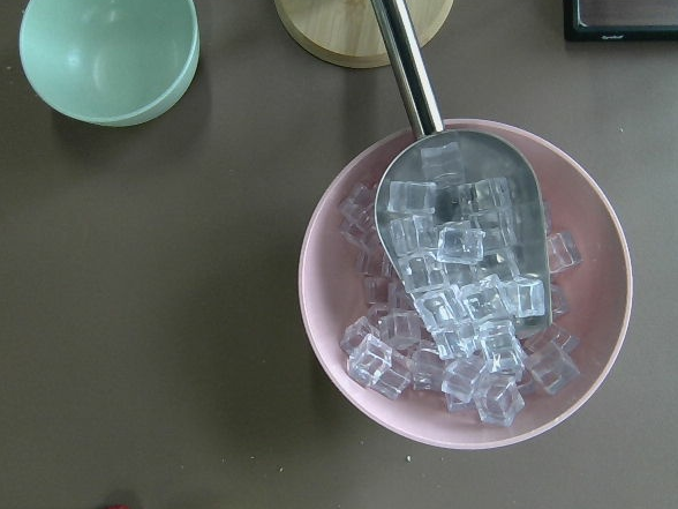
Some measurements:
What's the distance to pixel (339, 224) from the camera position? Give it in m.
0.366 metres
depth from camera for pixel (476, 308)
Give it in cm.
33.0 centimetres
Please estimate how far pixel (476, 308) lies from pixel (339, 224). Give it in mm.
107 millimetres
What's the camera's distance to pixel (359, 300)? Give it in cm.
40.1 centimetres
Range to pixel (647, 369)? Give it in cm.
40.7 centimetres
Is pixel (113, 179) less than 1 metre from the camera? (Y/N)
Y
